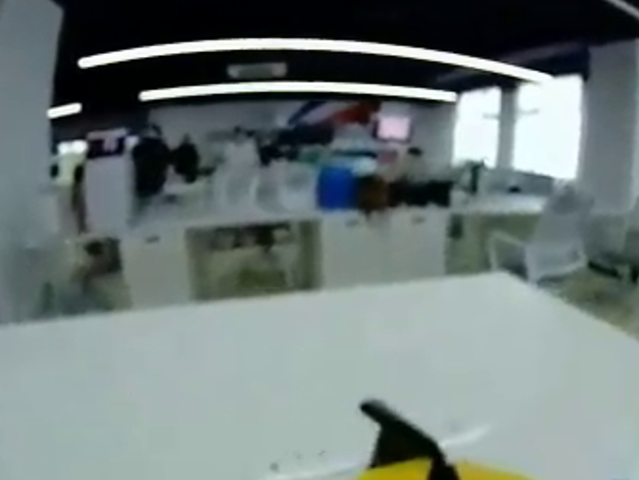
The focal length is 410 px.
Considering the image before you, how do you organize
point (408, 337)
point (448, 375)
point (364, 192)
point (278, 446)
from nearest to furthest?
point (278, 446), point (448, 375), point (408, 337), point (364, 192)

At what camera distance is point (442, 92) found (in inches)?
232.96

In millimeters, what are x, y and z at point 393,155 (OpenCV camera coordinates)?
(923, -1106, 5187)

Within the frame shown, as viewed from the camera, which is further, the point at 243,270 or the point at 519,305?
the point at 243,270

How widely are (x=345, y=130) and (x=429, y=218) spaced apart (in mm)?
3936

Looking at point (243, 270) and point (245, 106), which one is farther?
point (245, 106)

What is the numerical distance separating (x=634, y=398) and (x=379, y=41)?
203.36 inches

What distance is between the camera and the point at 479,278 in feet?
3.484

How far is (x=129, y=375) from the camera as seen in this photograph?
2.071 ft

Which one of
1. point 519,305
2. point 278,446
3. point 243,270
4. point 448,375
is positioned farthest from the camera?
point 243,270

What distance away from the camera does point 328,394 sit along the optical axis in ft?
1.840

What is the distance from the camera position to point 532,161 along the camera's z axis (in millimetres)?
5343

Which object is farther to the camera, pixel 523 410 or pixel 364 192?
pixel 364 192

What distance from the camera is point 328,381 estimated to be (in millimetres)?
599

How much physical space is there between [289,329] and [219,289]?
2695mm

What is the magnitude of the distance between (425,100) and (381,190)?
428.5 cm

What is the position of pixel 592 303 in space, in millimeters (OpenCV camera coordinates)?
(2159, 478, 2692)

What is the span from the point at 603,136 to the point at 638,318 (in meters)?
2.104

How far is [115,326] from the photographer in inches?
33.07

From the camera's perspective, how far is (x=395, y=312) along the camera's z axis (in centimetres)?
85.5

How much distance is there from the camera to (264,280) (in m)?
3.540

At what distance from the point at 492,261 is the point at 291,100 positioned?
4.923m

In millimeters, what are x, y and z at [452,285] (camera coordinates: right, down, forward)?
(341, 117, 1002)
